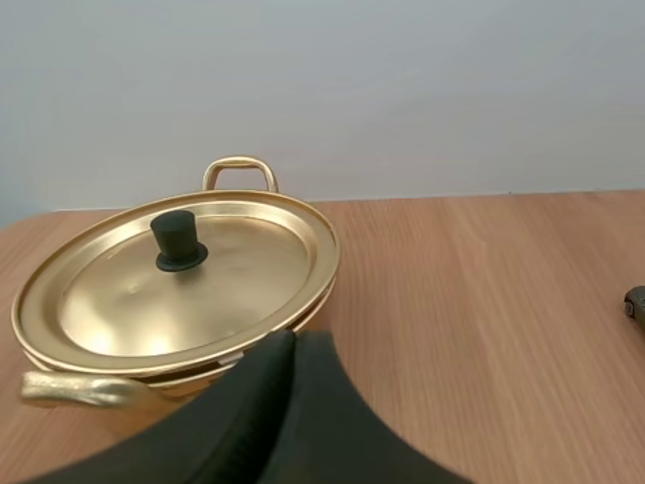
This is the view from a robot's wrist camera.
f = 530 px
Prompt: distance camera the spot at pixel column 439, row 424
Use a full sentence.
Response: The image puts the spot at pixel column 439, row 424 at a depth of 278 millimetres.

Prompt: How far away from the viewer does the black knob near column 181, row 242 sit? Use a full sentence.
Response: The black knob near column 181, row 242 appears at a camera distance of 277 millimetres.

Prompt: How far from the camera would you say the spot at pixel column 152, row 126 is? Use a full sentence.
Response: Relative to the camera, the spot at pixel column 152, row 126 sits at a depth of 478 millimetres.

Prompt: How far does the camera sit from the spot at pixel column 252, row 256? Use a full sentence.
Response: The camera sees the spot at pixel column 252, row 256 at a depth of 296 millimetres.

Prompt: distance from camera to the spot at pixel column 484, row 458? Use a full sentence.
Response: Looking through the camera, the spot at pixel column 484, row 458 is about 259 millimetres away.

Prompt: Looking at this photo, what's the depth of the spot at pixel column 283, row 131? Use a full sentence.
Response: From the viewpoint of this photo, the spot at pixel column 283, row 131 is 472 millimetres away.

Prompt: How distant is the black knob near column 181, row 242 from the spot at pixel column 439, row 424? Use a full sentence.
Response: From the spot at pixel column 439, row 424 to the black knob near column 181, row 242 it is 164 millimetres.

